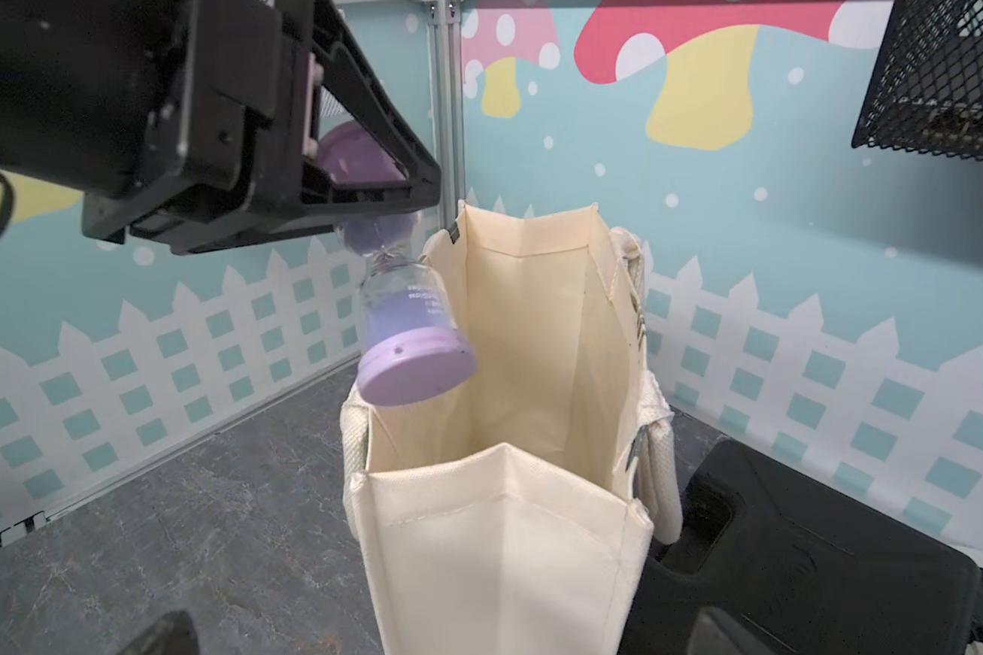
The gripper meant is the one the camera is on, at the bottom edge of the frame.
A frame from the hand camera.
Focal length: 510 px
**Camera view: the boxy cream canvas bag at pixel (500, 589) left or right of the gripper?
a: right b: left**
a: right

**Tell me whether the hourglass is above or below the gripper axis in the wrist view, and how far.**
1.5 cm up

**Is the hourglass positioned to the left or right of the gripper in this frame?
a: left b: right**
a: left

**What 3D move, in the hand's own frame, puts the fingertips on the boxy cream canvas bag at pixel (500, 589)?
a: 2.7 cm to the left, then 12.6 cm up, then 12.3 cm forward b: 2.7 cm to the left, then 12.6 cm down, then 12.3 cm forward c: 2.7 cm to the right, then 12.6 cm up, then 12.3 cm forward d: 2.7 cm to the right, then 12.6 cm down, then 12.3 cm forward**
d: 2.7 cm to the right, then 12.6 cm down, then 12.3 cm forward

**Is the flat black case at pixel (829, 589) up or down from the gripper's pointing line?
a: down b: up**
a: down

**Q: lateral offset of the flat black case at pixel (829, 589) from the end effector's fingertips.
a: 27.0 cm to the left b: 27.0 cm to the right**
b: 27.0 cm to the right

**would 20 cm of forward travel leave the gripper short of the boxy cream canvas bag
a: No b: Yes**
a: No

